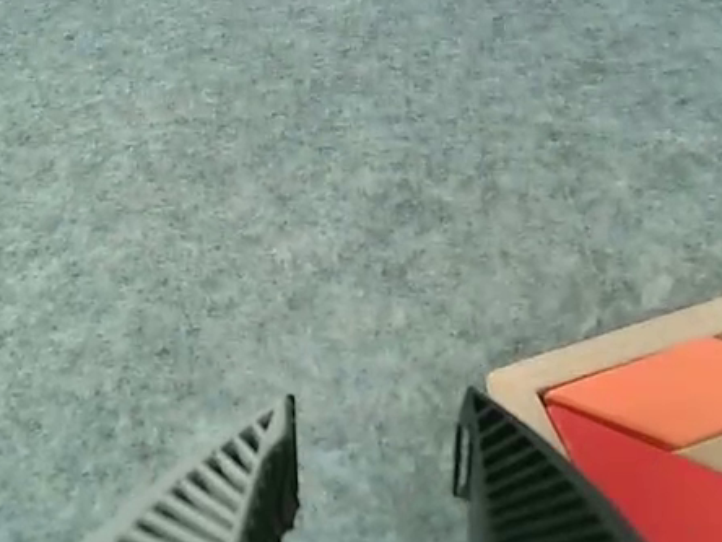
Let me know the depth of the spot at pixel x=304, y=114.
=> The camera is 24.5 centimeters from the spot at pixel x=304, y=114.
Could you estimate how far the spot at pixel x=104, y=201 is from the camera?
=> 23.0 centimeters, roughly.
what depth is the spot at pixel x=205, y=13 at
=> Approximately 28.3 centimeters.
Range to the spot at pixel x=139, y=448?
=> That's 18.1 centimeters.
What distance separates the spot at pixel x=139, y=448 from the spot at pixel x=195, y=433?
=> Around 1.4 centimeters, point to point.
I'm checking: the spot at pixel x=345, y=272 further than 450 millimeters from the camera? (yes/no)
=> no
